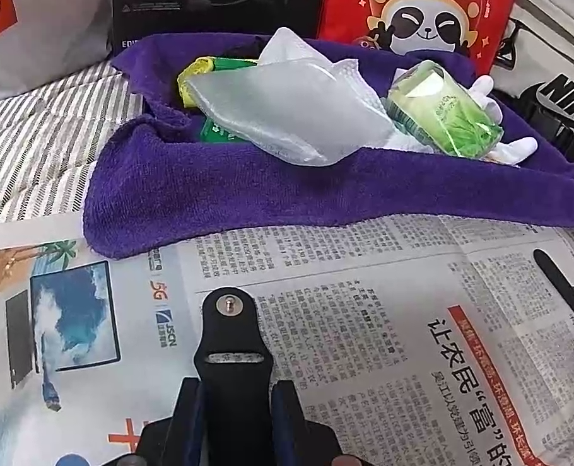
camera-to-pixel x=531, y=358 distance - 155 millimetres
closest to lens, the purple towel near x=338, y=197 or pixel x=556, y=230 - The purple towel near x=338, y=197
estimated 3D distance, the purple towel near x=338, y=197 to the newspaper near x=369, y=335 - 68 millimetres
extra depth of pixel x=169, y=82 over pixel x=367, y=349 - 100 millimetres
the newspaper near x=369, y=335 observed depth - 149 millimetres
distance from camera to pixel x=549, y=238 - 237 millimetres
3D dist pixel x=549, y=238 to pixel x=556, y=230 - 22 millimetres
